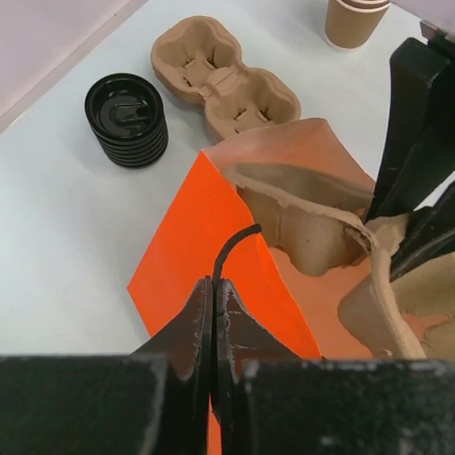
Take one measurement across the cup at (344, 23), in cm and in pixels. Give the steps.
Real span ~ 6.4 cm
Edge pixels: (326, 21), (375, 28)
Span in pixels = sqrt((375 - 326)**2 + (28 - 21)**2) = 49 px
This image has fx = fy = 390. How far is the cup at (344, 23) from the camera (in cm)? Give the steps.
Depth = focal length * real span / span in pixels = 390 * 6.4 / 49 = 50.9 cm
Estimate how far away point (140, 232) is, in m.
0.510
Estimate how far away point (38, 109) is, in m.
0.558
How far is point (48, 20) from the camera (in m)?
0.521
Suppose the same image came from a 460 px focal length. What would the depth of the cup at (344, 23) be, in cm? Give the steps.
Depth = focal length * real span / span in pixels = 460 * 6.4 / 49 = 60.1 cm
